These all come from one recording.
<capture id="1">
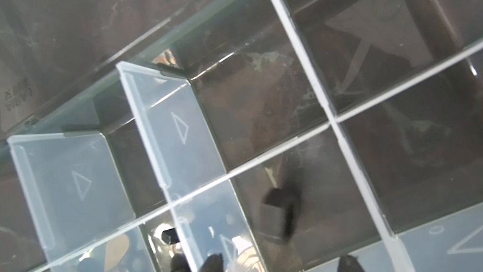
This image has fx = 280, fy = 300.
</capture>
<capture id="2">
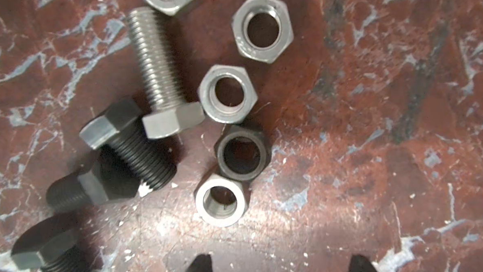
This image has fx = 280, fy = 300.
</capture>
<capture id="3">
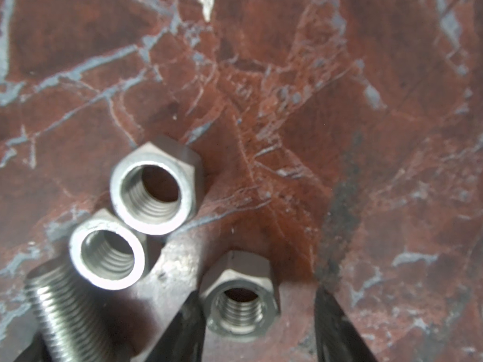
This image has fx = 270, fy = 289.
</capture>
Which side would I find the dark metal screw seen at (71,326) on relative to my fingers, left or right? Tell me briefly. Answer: Left for the dark metal screw seen at (71,326).
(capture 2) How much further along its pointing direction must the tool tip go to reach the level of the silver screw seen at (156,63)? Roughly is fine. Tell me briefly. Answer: 5 centimeters or so.
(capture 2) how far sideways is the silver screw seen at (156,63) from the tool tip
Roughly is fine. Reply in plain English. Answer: Roughly 5 centimeters to the left for the silver screw seen at (156,63).
